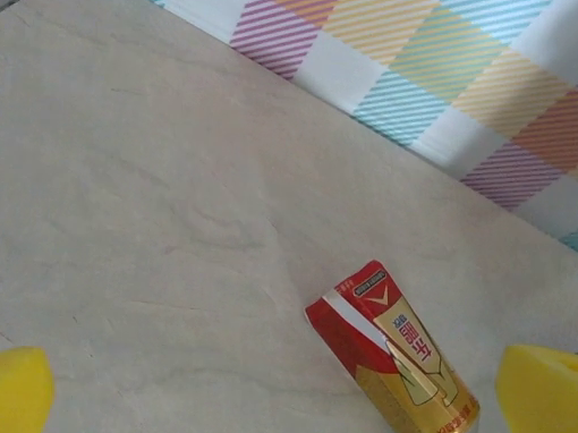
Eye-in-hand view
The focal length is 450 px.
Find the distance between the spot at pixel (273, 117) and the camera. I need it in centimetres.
Roughly 49.9 centimetres
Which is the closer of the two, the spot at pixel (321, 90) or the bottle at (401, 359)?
The bottle at (401, 359)
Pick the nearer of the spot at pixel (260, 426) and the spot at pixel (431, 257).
The spot at pixel (260, 426)
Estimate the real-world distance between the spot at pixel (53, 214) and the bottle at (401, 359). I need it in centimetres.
Roughly 28.3 centimetres
